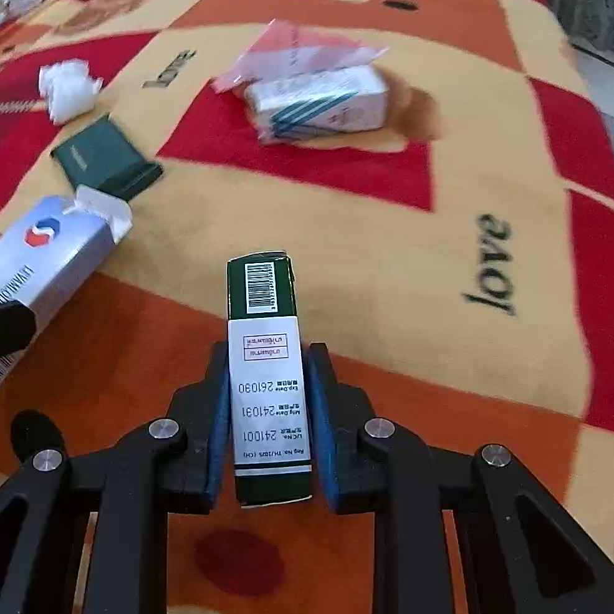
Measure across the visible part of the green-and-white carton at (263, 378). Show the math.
True size ≈ 1.9 cm
Opposite edges: (229, 381), (304, 376)
Apparent size = √((304 − 229)² + (381 − 376)²) = 75 px
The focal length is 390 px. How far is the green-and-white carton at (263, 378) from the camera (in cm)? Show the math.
Distance from the camera = focal length × true size ÷ apparent size = 390 × 1.9 ÷ 75 = 9.9 cm
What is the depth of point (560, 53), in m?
0.248
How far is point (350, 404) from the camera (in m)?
0.085
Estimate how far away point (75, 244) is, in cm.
13.7
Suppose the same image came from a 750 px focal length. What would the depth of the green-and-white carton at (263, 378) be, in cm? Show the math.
Distance from the camera = focal length × true size ÷ apparent size = 750 × 1.9 ÷ 75 = 19.0 cm
